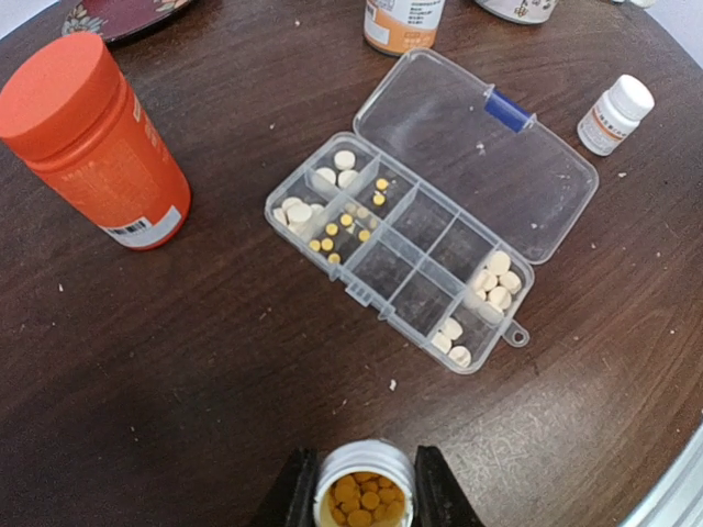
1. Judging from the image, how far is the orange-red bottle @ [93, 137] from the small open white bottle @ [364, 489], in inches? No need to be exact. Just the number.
5
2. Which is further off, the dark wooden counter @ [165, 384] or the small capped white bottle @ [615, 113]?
small capped white bottle
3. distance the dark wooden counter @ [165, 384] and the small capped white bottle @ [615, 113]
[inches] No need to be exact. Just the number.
12
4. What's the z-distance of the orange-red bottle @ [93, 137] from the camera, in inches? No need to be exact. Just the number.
4
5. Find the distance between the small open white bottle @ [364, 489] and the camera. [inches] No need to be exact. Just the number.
3
